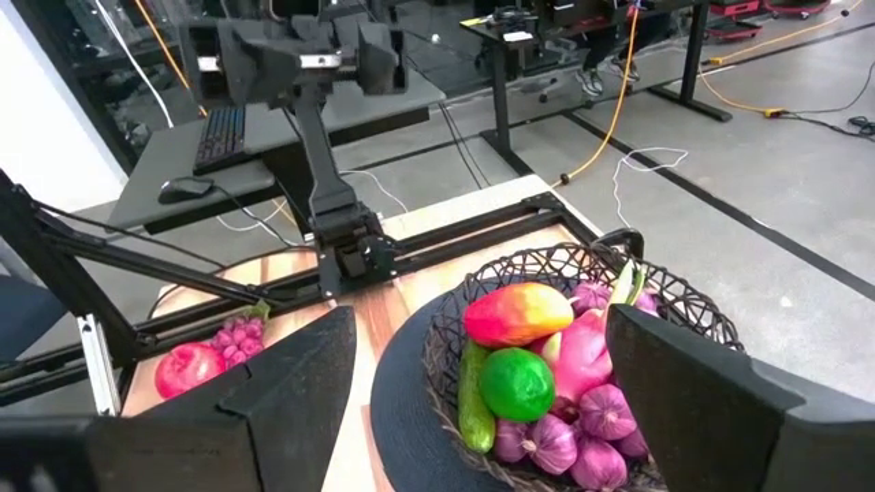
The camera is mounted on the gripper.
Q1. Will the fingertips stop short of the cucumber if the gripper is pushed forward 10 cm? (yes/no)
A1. yes

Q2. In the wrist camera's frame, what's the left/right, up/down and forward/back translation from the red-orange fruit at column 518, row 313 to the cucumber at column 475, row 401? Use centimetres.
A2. 4.5 left, 8.3 down and 1.4 back

